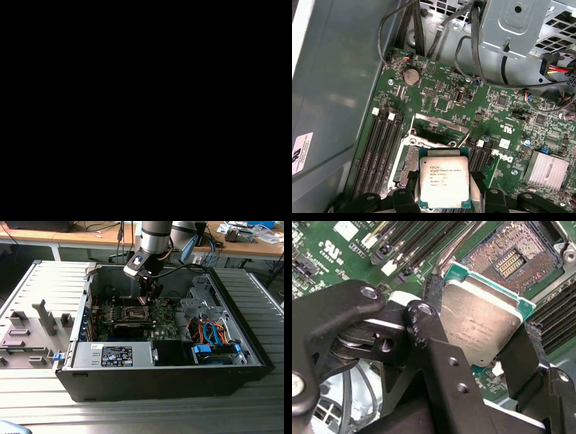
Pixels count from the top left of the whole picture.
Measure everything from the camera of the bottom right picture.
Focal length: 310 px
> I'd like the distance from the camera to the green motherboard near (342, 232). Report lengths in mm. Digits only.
216
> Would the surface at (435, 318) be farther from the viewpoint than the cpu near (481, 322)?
No
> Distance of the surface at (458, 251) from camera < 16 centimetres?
No
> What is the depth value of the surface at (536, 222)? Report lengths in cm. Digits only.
20.0
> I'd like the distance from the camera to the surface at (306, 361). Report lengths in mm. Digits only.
72
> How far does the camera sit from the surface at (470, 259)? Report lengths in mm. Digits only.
216
